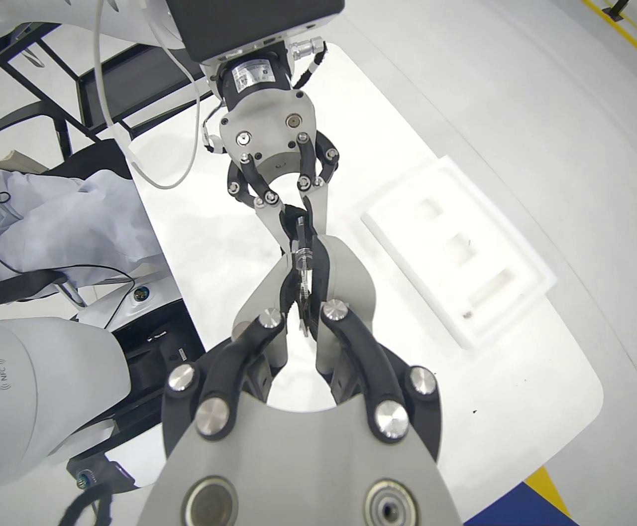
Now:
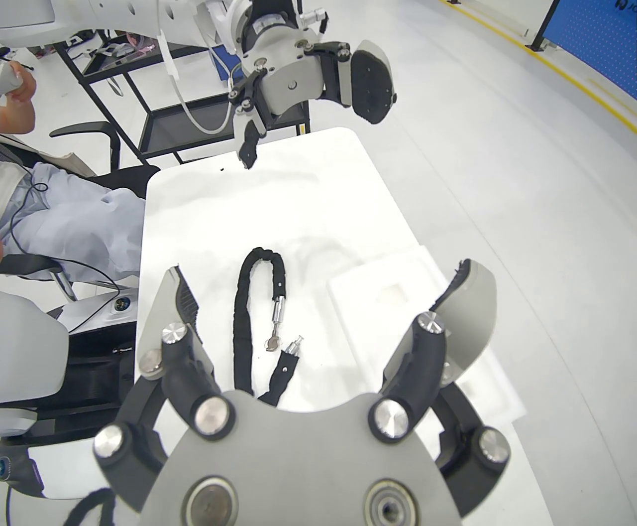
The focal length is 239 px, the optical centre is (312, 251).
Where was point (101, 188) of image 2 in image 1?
[67, 179]
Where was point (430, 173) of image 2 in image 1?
[403, 83]
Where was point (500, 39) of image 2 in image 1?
out of view
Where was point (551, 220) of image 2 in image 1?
[525, 112]
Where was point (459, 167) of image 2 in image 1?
[431, 71]
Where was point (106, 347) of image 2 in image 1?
[141, 339]
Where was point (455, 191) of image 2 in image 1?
[431, 98]
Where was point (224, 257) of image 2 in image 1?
[247, 215]
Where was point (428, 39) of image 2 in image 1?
out of view
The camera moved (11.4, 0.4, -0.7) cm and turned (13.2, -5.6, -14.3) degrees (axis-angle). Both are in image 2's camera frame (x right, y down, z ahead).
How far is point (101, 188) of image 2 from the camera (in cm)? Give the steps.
Same point in image 1: (67, 179)
Lens distortion: too large to triangulate
Depth by eye ≈ 73.9 cm
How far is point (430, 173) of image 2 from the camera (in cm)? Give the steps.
Same point in image 1: (403, 83)
Lens distortion: too large to triangulate
Depth by eye ≈ 136.3 cm
